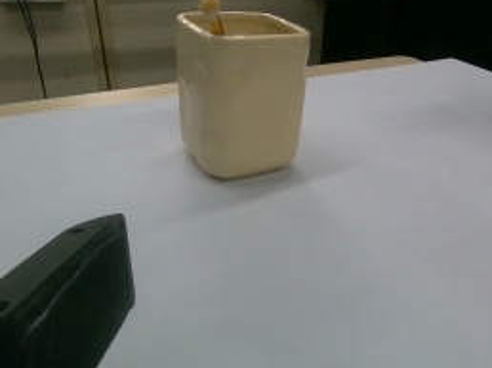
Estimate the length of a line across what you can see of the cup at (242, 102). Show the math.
True span: about 13.5 cm
Edges: (242, 12), (242, 176)
Span in pixels = 176 - 12 = 164 px
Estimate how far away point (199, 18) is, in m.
0.32
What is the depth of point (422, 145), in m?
0.41
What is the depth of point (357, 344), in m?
0.21
